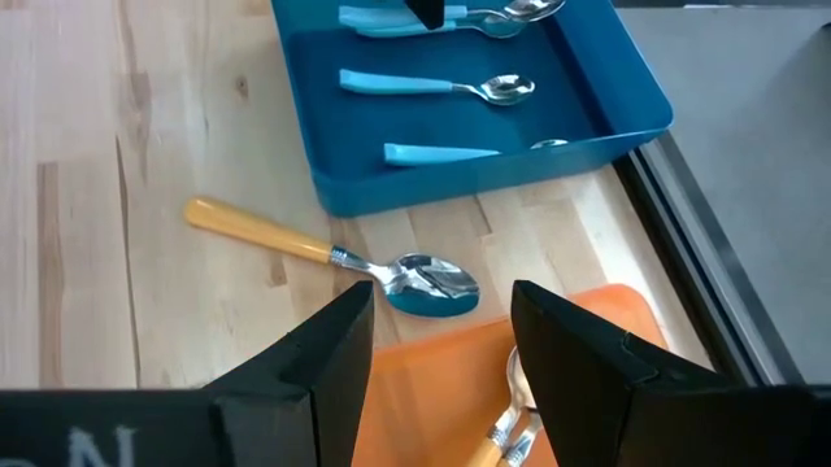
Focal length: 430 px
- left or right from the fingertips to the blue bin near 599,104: right
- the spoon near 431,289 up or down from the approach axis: down
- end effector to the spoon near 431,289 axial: 13.4 centimetres
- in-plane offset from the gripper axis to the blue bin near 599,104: right: 14.3 centimetres, up: 3.0 centimetres
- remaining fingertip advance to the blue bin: 27.0 centimetres
